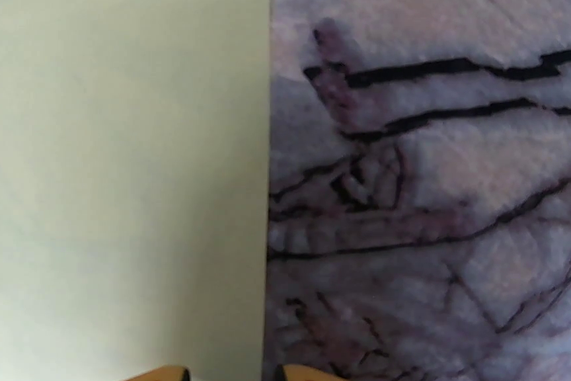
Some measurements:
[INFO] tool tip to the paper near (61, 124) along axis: 42 mm.
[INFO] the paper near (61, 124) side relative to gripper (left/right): Left.
